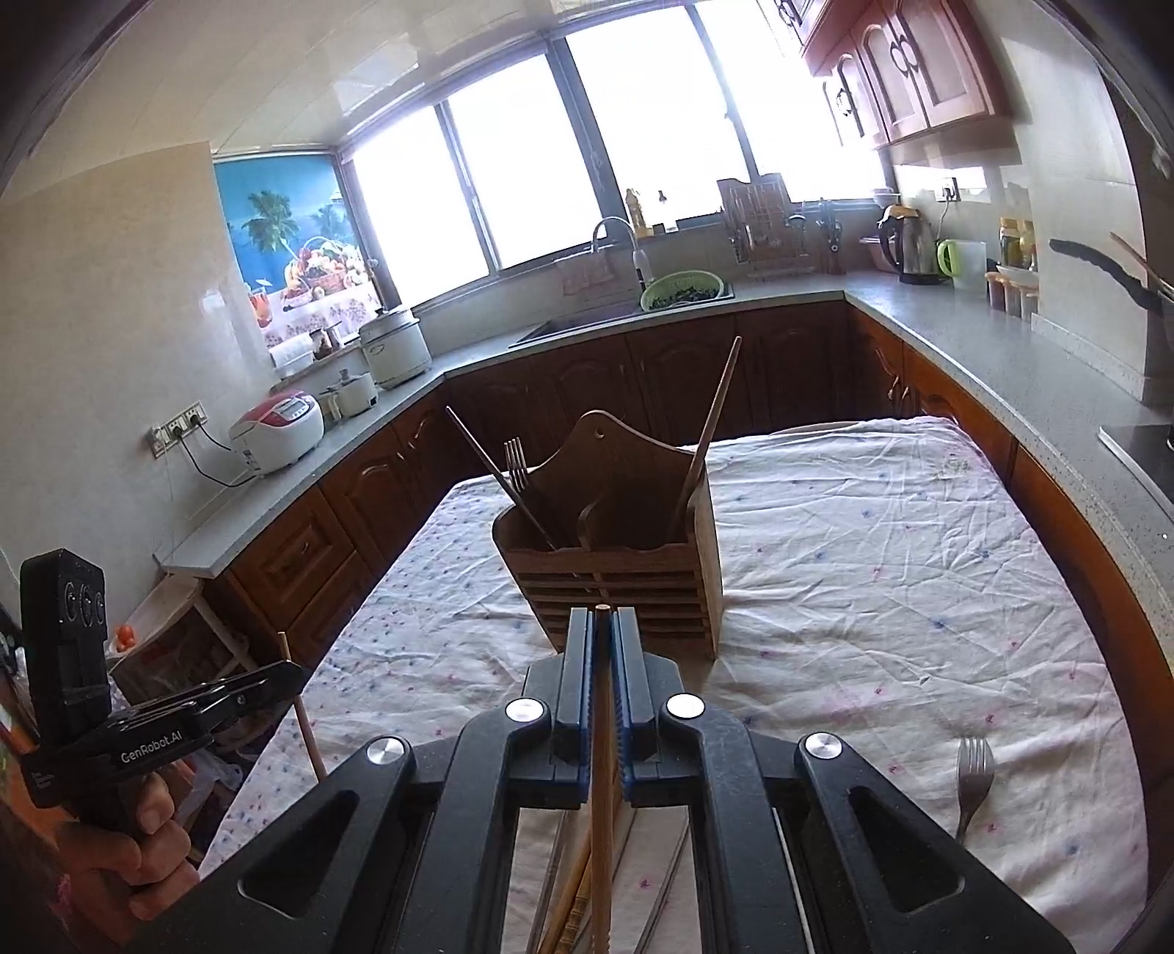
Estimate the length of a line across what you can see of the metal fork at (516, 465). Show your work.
Actual size ≈ 4.4 cm
Edge pixels: (510, 439), (523, 493)
Apparent size = √((523 - 510)² + (493 - 439)²) = 56 px
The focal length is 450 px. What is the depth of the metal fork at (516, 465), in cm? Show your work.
Depth = focal length · actual size / apparent size = 450 · 4.4 / 56 = 35.4 cm
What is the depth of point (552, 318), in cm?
194.2
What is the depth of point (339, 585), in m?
1.11
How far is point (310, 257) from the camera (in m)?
1.67
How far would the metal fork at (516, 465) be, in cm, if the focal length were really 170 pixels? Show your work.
Depth = focal length · actual size / apparent size = 170 · 4.4 / 56 = 13.4 cm
